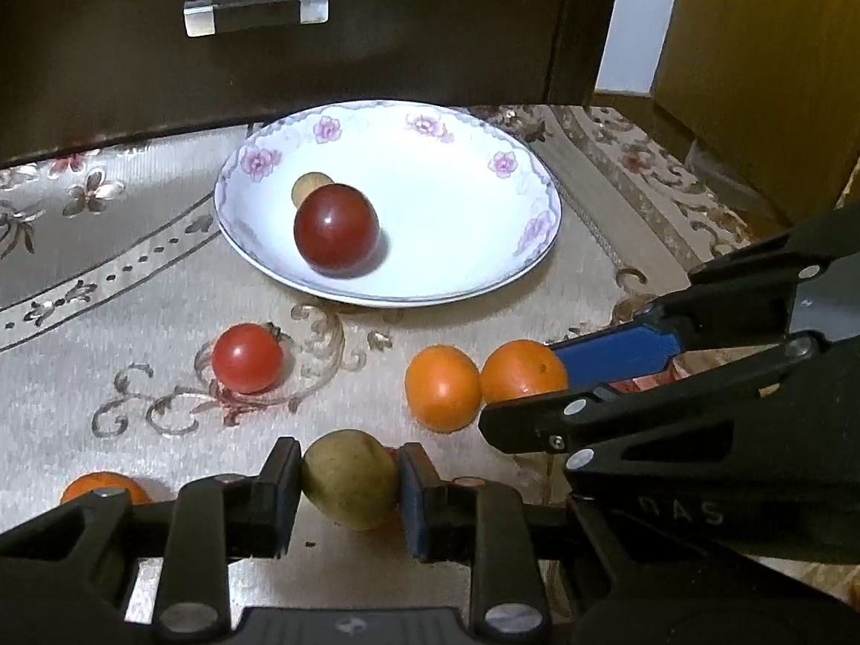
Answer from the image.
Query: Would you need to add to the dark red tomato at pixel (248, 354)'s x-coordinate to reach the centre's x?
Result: yes
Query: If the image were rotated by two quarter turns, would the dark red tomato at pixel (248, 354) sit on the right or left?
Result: right
